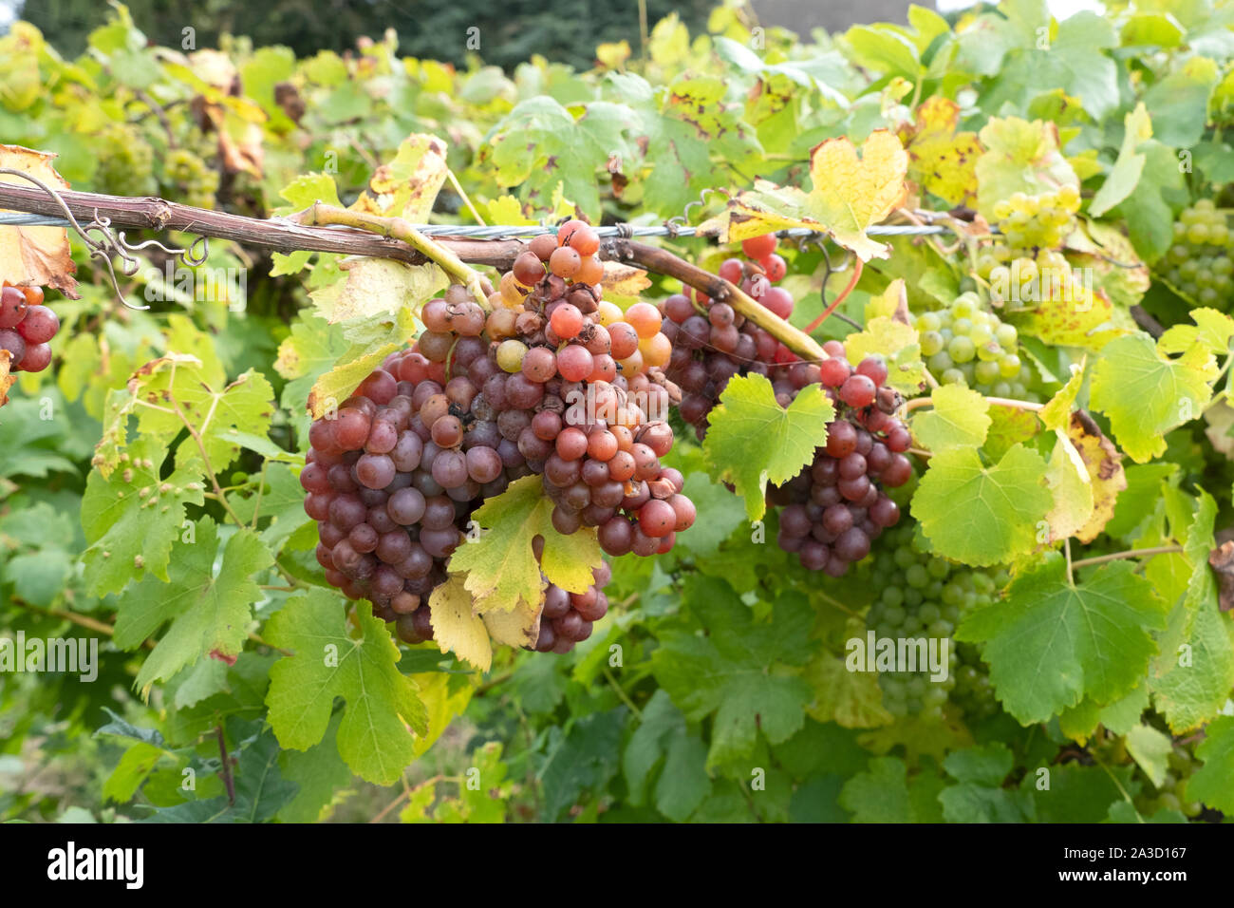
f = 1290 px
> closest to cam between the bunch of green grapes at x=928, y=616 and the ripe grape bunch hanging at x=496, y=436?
The ripe grape bunch hanging.
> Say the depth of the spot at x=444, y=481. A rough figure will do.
About 55 cm.
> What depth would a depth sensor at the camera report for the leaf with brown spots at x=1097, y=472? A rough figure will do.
About 69 cm.
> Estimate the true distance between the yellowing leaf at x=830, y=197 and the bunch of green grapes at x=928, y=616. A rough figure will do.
About 24 cm.
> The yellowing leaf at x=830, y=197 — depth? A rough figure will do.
About 66 cm.
